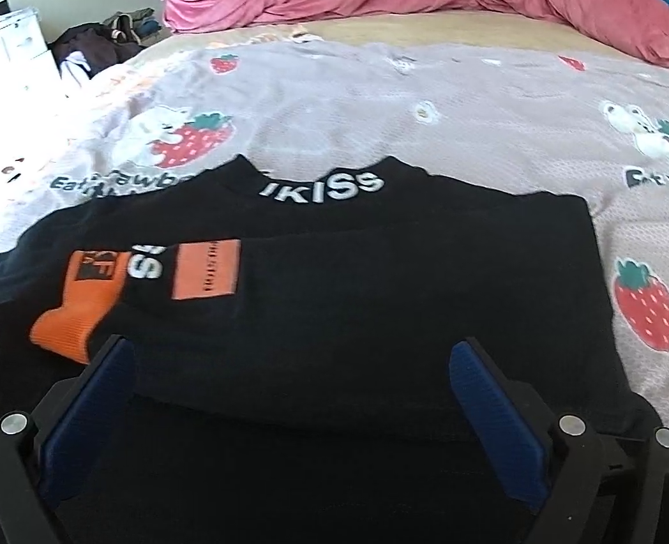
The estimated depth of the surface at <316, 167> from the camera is 32.7 cm.
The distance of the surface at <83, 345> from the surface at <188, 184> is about 16.6 cm.
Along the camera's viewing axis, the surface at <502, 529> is 11.8 cm out.
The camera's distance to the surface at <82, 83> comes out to 129.3 cm.
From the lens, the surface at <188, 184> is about 30.2 cm away.
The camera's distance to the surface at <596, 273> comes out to 19.3 cm.
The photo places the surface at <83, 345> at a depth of 18.5 cm.
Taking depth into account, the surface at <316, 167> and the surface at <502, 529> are 29.4 cm apart.
